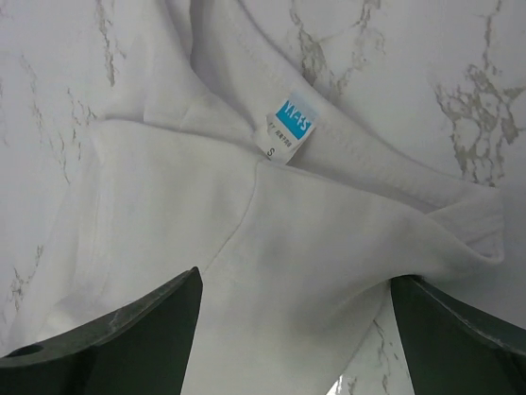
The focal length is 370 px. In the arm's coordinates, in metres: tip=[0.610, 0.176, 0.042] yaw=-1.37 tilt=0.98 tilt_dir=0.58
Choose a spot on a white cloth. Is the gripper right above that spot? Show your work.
White cloth: at (296, 246)
Where the gripper would land: (314, 274)
Offset right in the picture ≈ -0.010 m
Offset up in the picture ≈ 0.012 m
Picture right, in the arm's axes = (cos(yaw), sin(yaw)) = (cos(-1.37), sin(-1.37)) = (0.199, -0.980)
Picture up, in the arm's axes = (-sin(yaw), cos(yaw)) = (0.980, 0.199)
Move = offset right · picture right + offset up · picture up = -0.010 · (0.199, -0.980) + 0.012 · (0.980, 0.199) = (0.010, 0.012) m
Target = tip + move = (0.610, 0.176) + (0.010, 0.012) = (0.620, 0.188) m
Length of the move = √(0.010² + 0.012²) = 0.016 m
Lined up (within 0.02 m)? 0.016 < 0.02, so yes
